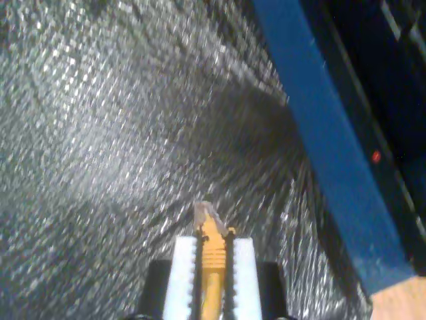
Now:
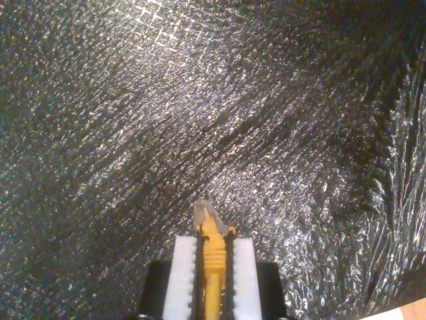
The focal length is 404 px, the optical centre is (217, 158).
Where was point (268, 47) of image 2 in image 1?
[190, 167]
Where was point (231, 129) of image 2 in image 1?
[162, 231]
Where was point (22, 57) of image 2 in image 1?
out of view
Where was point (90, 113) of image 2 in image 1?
[44, 220]
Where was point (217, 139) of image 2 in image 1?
[150, 240]
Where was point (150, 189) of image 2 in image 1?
[93, 283]
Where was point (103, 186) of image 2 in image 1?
[52, 282]
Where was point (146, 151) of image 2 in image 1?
[91, 251]
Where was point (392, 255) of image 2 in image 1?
out of view
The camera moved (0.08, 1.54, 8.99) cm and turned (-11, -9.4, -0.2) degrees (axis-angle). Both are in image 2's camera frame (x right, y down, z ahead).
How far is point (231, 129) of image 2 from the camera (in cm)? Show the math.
Same point in image 1: (162, 231)
Lens distortion: small
With the camera's turn undone = (162, 231) rotated by (11, 9.4, 0.2) degrees = (229, 152)
Parallax in y = 152 - 129 = 23 px
Pixels from centre = 152 - 158 = -6 px
Depth = (focal length · move down - pixels from centre · move ahead) / parallax = (404 · 1.54 - (-6) · 8.99) / 23 = (622.16 - (-53.94)) / 23 = 676.1 / 23 = 29.4 cm
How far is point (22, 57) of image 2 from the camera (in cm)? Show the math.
Same point in image 1: out of view, so can't triangulate
Depth ≈ 29.7 cm
